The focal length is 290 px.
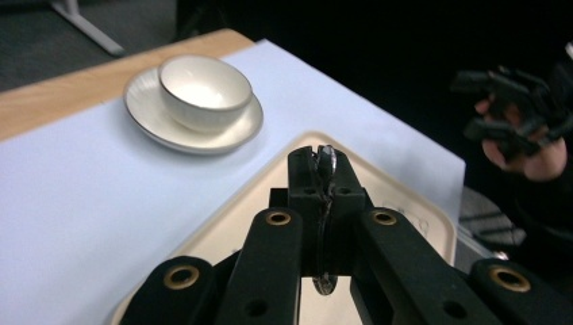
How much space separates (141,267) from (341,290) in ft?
0.66

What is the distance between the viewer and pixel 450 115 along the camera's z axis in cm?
104.7

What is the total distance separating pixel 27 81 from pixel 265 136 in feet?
4.15

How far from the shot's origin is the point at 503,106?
0.37m

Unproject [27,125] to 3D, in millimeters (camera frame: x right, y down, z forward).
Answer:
(-308, -44, 347)

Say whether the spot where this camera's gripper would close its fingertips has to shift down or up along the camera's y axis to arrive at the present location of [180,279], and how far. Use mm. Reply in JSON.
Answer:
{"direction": "down", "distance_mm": 17}

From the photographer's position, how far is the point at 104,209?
28.8 cm

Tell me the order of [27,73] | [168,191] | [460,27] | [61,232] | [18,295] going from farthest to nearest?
[27,73]
[460,27]
[168,191]
[61,232]
[18,295]

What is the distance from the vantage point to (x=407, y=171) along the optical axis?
1.646ft

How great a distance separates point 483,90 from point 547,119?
7.7 cm

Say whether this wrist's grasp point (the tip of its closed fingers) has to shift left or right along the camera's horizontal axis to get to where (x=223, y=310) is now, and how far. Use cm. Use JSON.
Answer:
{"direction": "left", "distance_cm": 2.1}

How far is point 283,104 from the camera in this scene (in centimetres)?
51.3

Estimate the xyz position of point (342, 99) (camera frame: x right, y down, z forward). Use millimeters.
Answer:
(116, -127, 594)

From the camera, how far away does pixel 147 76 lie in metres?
0.41

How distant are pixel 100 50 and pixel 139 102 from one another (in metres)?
1.35

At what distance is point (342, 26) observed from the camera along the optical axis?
1.15 meters

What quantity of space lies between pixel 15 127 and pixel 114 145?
4.57 inches

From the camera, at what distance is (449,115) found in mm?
1051

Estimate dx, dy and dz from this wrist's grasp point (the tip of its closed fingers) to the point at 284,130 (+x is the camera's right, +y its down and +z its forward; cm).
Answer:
(-1.2, -5.7, 35.4)

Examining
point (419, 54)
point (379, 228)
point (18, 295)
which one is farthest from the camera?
point (419, 54)

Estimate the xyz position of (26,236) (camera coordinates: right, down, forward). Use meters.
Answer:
(-0.223, 0.064, 0.250)

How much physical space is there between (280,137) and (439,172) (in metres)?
0.30

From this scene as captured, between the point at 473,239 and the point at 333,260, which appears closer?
the point at 333,260

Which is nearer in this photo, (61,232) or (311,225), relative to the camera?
(311,225)

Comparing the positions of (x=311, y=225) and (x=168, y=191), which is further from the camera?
(x=168, y=191)

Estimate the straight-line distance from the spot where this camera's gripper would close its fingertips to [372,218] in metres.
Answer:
0.04

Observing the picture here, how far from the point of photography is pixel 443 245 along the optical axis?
40.5cm
